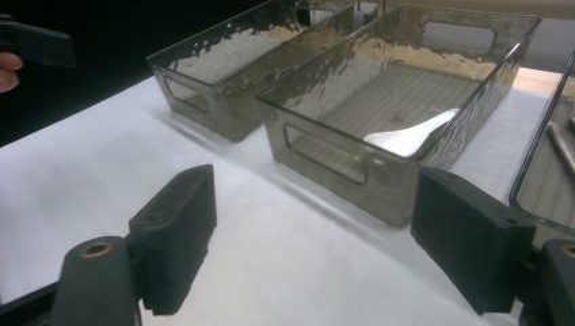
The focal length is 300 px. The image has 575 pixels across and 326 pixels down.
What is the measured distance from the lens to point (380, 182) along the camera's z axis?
209 millimetres

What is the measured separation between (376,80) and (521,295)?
361 millimetres

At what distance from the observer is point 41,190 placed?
1.087 ft

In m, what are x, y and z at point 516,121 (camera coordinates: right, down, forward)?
(0.235, -0.042, 0.300)

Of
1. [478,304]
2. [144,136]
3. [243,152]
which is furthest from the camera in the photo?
[144,136]

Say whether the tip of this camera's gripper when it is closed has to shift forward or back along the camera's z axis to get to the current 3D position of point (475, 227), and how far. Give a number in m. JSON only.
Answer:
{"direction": "back", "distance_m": 0.041}

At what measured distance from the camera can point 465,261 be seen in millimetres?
75

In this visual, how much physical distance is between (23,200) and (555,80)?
2.023 ft

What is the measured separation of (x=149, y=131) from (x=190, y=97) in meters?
0.09

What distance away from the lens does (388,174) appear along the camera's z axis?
198 millimetres

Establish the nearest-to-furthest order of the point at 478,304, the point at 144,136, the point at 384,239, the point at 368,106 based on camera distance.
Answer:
the point at 478,304 → the point at 384,239 → the point at 368,106 → the point at 144,136

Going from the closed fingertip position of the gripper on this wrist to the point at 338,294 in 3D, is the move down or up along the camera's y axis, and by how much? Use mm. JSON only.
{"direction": "down", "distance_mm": 84}

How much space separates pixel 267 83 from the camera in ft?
1.12

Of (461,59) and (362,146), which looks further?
(461,59)

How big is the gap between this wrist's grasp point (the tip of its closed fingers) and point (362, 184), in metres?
0.12

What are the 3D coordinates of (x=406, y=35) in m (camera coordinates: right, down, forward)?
(0.160, -0.171, 0.394)

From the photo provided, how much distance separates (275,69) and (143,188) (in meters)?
0.20

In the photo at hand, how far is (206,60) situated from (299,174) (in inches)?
10.00

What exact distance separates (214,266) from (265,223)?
0.175 ft

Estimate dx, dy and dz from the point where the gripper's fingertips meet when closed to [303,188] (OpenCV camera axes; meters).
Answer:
(0.006, 0.017, 0.165)

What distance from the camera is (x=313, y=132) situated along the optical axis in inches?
8.97

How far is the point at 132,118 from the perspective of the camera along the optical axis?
41.6 cm

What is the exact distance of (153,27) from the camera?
624 millimetres

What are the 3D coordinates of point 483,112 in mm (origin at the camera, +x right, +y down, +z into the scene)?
(183, -47, 273)

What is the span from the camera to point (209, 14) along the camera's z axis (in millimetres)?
690

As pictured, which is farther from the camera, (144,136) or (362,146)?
(144,136)

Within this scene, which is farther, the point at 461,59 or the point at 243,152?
the point at 461,59
